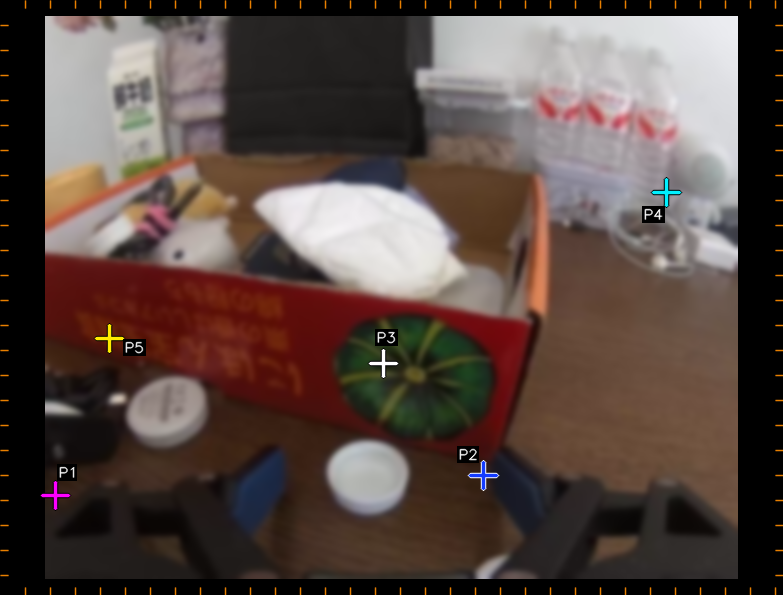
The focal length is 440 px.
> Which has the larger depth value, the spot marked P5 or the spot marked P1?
spot marked P5
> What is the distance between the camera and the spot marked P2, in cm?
16.3
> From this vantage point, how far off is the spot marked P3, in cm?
15.6
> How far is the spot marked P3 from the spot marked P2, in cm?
6.2
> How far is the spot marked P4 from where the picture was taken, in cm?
47.3
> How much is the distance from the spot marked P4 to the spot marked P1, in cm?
64.1
